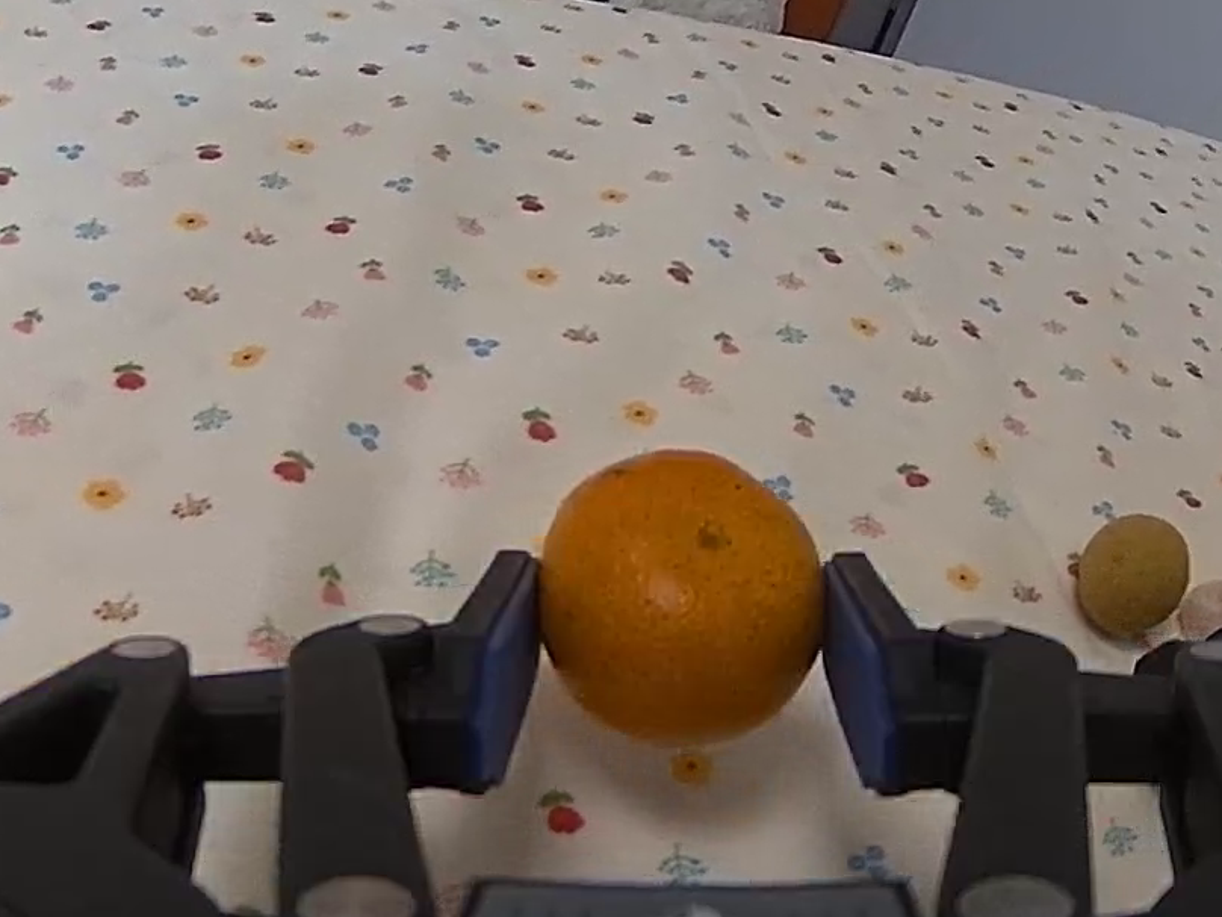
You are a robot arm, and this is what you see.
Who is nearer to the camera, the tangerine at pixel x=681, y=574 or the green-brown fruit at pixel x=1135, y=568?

tangerine

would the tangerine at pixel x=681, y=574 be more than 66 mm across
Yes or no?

no

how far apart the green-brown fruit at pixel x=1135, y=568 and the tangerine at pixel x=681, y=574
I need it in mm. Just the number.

136

